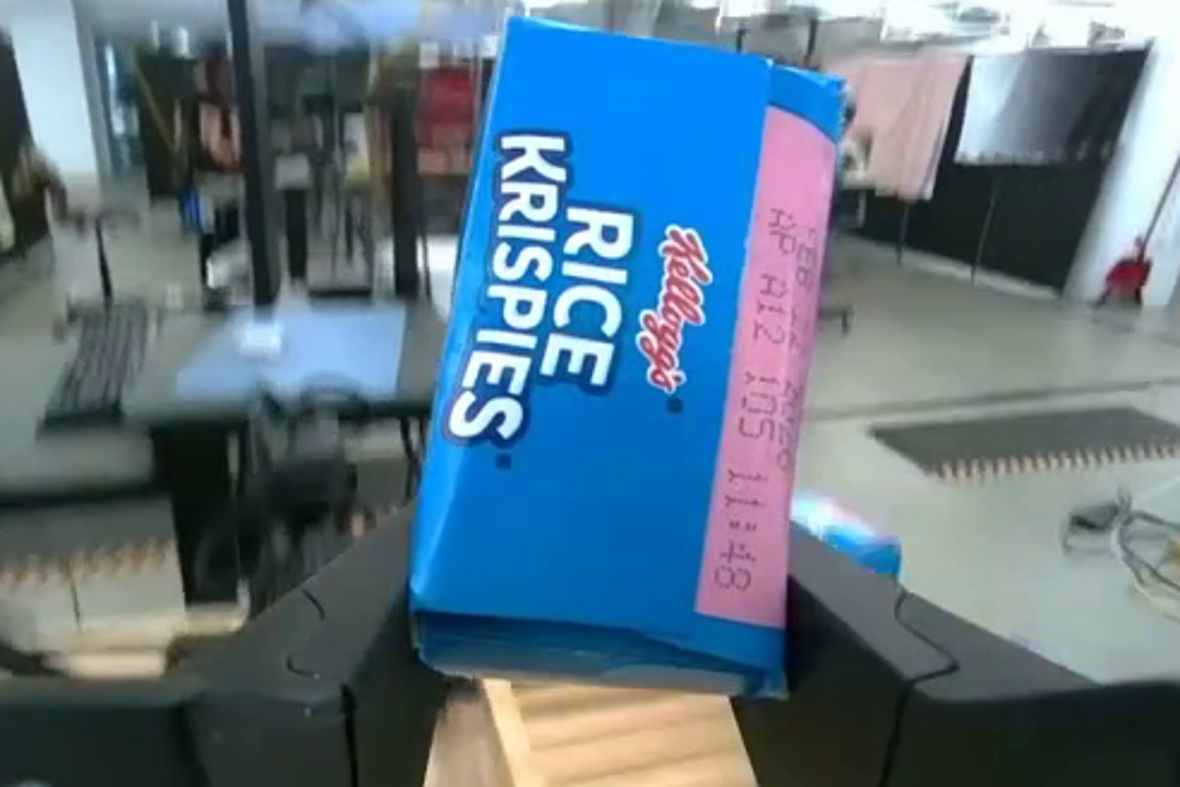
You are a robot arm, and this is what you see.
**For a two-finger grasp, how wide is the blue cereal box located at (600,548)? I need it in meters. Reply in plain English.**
Side to side, the width of the blue cereal box located at (600,548) is about 0.037 meters.

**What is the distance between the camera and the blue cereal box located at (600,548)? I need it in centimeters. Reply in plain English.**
In this image, the depth of the blue cereal box located at (600,548) is roughly 7.4 centimeters.

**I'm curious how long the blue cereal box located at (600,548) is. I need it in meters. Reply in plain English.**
The real-world length of the blue cereal box located at (600,548) comes to approximately 0.070 meters.

